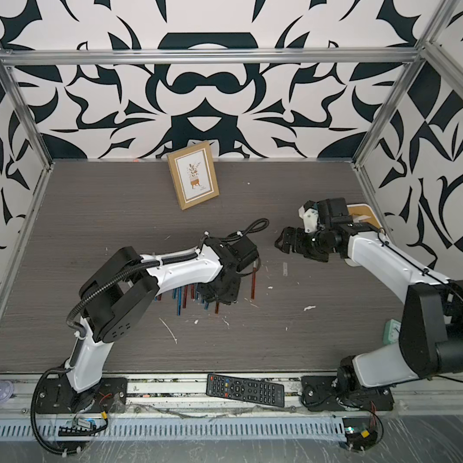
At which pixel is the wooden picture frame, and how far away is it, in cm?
(192, 168), 105.8 cm
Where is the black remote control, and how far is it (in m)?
(224, 385), 0.758 m
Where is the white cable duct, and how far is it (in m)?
(115, 429), 0.717 m
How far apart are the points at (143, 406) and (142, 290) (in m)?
0.425
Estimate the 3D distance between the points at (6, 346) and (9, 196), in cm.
43.6
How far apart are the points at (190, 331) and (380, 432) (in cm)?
46.1
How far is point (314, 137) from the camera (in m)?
1.198
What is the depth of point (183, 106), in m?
1.090
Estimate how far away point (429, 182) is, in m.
0.926
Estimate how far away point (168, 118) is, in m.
1.133
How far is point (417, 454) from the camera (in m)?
0.690
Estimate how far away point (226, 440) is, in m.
0.707
